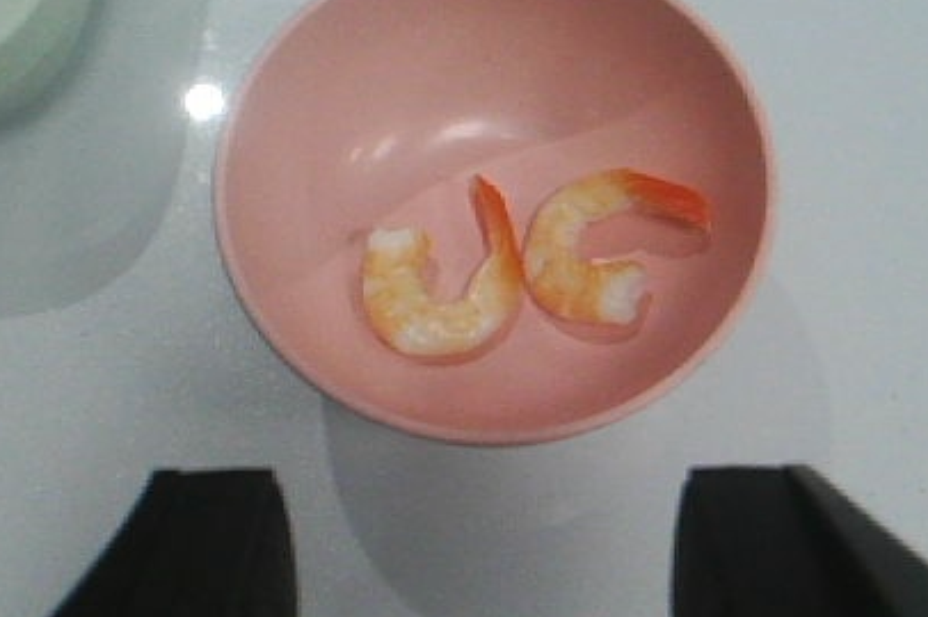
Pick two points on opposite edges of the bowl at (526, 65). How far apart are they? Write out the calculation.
Real size ≈ 13.6 cm
Edge pixels: (216, 193), (773, 193)
Size in the image = 773 − 216 = 557 px
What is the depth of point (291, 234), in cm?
30.1
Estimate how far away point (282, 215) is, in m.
0.298
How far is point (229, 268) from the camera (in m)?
0.263
